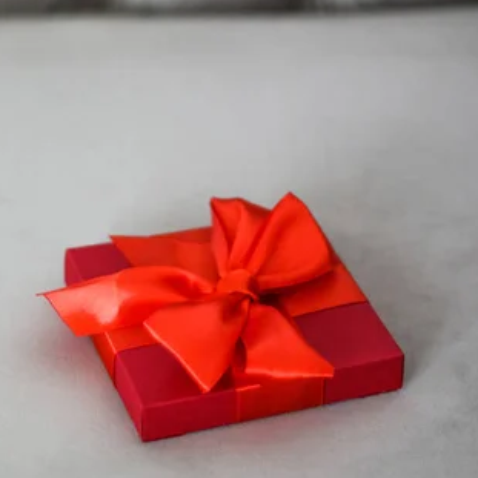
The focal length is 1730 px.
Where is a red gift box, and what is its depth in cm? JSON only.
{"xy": [234, 391], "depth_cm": 87.2}
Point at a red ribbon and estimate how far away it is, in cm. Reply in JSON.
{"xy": [220, 292], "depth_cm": 92.2}
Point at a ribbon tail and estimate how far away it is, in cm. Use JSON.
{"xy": [123, 297], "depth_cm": 90.4}
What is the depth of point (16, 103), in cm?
121.6
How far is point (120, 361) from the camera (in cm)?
88.1
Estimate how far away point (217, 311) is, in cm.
89.5
